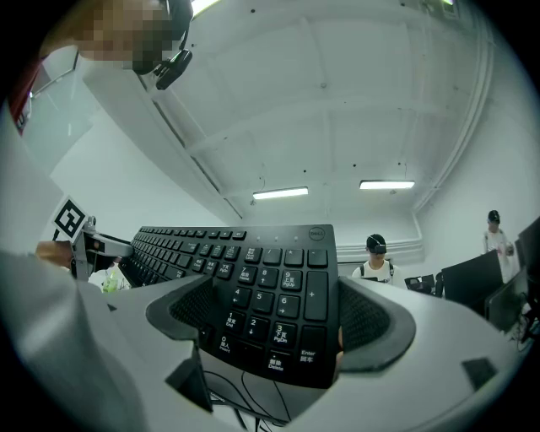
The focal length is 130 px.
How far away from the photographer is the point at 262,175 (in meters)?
3.096

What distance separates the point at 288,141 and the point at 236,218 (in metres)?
3.061

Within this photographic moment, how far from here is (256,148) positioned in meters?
2.501

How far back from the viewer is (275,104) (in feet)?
5.539

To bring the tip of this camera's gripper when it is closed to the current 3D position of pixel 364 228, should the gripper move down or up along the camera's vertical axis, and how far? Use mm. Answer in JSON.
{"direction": "down", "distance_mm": 290}

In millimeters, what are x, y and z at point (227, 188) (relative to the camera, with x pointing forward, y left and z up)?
(3645, 1292, 796)

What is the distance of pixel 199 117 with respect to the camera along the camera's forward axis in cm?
194.5

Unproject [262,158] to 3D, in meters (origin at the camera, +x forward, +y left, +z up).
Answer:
(2.678, 0.177, 1.263)

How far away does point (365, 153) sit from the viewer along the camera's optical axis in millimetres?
2095

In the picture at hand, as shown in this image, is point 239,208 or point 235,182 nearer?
point 235,182

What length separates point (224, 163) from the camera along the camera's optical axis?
9.579 feet

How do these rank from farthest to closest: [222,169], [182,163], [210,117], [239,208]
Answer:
[239,208]
[222,169]
[182,163]
[210,117]

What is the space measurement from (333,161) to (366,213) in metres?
1.823

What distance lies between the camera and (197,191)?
285.8cm

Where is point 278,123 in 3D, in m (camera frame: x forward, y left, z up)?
(1.995, -0.143, 1.642)

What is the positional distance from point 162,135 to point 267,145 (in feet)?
7.328

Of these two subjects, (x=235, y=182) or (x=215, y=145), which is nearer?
(x=215, y=145)

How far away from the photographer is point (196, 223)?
2.652 meters

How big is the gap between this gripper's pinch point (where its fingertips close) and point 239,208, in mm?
4501

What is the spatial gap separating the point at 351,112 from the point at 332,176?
4.424 feet

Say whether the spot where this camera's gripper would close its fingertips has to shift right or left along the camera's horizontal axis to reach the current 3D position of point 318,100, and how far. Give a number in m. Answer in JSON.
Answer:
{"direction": "right", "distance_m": 0.714}

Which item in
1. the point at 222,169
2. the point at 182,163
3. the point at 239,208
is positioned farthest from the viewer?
the point at 239,208

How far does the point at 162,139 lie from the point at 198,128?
2.619ft

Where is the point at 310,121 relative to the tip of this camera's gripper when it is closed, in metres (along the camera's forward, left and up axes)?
(1.769, -0.687, 1.675)

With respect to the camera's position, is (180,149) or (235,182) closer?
(180,149)

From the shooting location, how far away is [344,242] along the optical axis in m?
3.001

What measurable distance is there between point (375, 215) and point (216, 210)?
14.643ft
